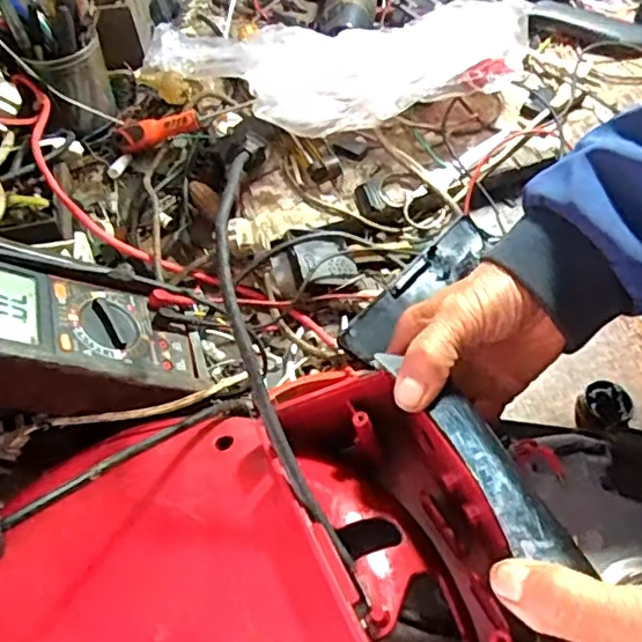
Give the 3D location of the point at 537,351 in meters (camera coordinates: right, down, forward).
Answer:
(0.127, 0.016, 0.402)

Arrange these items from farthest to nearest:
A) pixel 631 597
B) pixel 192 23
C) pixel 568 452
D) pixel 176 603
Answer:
pixel 192 23 > pixel 568 452 > pixel 176 603 > pixel 631 597

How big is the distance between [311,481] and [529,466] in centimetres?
14.3

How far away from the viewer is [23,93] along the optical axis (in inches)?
22.60

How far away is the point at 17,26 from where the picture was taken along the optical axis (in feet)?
1.786

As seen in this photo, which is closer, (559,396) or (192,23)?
(559,396)

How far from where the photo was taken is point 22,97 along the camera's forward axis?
574 millimetres

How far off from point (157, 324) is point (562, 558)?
30.0cm

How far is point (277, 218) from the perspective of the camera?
0.574 metres

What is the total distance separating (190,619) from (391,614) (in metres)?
0.101

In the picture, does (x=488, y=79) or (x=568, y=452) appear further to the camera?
(x=488, y=79)

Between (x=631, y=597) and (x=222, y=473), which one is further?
(x=222, y=473)

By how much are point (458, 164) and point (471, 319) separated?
282 millimetres

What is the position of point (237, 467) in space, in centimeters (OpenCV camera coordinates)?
(-4.8, 8.3, 37.8)

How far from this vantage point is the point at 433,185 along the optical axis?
59.0 cm

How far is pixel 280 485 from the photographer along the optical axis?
365 mm

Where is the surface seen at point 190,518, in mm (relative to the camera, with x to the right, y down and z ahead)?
(-73, 108, 367)

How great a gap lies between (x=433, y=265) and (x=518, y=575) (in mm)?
299

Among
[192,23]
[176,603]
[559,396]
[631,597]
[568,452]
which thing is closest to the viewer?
[631,597]

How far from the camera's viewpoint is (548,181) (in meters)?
0.379

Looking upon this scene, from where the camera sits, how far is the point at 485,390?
1.409ft

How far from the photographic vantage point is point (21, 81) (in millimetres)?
573

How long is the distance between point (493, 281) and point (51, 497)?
0.827ft
